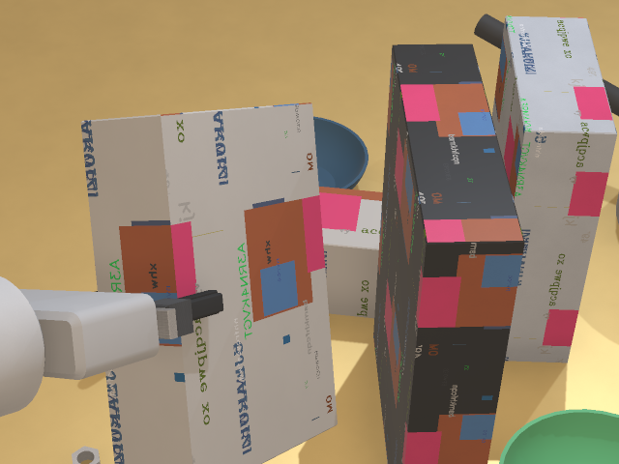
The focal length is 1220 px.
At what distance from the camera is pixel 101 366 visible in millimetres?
586

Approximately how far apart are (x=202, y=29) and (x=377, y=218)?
1.482 feet

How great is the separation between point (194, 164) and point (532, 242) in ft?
1.020

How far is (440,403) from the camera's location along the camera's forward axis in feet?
2.437

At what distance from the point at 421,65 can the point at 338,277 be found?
244mm

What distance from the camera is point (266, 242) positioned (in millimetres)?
736

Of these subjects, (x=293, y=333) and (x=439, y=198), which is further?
(x=293, y=333)

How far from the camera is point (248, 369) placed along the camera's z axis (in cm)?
71.8

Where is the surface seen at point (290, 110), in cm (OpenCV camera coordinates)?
(-1.2, -7.6, 76.0)

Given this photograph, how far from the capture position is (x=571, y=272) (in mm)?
904

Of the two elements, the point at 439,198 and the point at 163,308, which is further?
the point at 439,198

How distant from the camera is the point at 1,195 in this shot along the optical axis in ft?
3.672

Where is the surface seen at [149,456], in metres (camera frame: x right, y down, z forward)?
(-0.090, 0.127, 0.689)

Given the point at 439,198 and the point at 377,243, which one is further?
the point at 377,243

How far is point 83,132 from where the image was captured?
2.240 ft

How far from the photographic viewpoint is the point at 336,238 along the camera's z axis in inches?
37.91

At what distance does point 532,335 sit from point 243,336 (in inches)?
12.49

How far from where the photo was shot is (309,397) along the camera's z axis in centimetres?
77.4

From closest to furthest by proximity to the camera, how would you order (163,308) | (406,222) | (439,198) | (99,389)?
(163,308), (439,198), (406,222), (99,389)

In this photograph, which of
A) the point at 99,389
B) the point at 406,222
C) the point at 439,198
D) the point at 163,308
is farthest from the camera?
the point at 99,389

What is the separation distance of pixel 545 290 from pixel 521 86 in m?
0.159

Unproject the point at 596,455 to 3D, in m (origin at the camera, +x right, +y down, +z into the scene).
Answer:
(0.208, 0.162, 0.883)

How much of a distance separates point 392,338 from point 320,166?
340 millimetres
